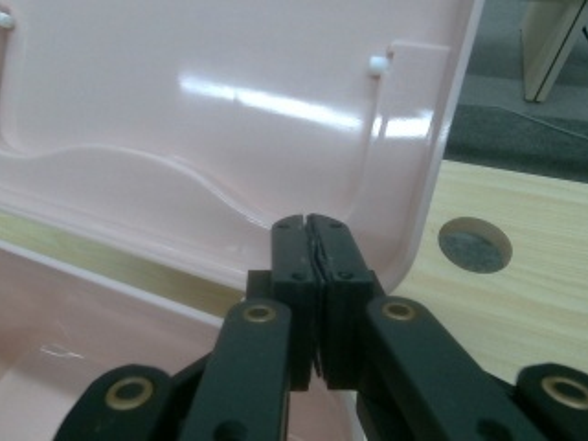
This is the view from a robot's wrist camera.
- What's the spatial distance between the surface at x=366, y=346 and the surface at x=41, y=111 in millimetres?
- roughly 170mm
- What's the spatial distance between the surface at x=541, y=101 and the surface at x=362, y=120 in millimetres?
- roughly 1524mm
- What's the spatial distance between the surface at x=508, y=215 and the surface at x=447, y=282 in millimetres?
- roughly 79mm
